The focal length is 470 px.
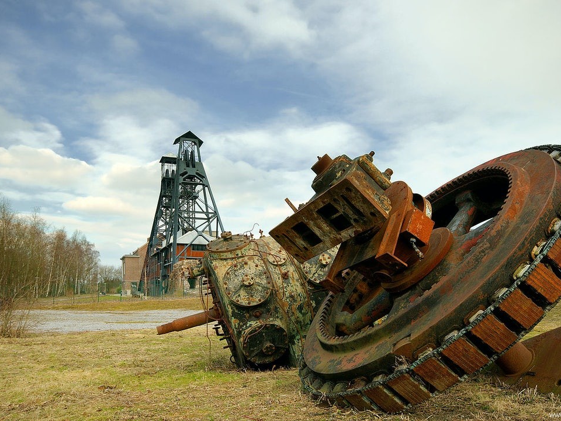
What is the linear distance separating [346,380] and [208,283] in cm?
433

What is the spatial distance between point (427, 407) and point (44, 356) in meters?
8.30

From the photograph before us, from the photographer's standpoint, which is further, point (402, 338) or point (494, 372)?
point (494, 372)

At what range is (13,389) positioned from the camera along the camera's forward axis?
6.25 m

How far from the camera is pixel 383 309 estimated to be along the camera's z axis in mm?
4842

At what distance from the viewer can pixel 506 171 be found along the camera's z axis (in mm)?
4831

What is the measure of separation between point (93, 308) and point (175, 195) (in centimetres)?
2179

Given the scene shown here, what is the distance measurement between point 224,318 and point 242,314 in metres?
0.41

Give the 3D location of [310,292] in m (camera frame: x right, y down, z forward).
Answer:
(0.48, 1.32, 7.53)

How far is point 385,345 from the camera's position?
151 inches

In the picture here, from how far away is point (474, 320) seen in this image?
10.9ft

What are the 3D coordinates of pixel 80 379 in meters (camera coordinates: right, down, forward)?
(-2.89, 2.45, 6.91)

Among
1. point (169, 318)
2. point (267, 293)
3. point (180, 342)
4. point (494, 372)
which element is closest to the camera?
point (494, 372)

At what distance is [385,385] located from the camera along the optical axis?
3.61 metres

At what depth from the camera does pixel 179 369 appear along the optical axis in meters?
7.64

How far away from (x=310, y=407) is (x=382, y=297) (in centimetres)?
131

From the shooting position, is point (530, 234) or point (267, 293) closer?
point (530, 234)

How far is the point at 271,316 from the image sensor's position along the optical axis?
7214 millimetres

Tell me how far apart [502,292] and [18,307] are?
15.5 meters

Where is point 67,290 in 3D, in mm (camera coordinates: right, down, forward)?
(-30363, 11473, 67986)

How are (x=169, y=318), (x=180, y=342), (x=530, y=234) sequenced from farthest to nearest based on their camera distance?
(x=169, y=318)
(x=180, y=342)
(x=530, y=234)

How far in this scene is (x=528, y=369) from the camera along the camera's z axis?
4.58 m

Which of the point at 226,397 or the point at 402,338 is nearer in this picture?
the point at 402,338
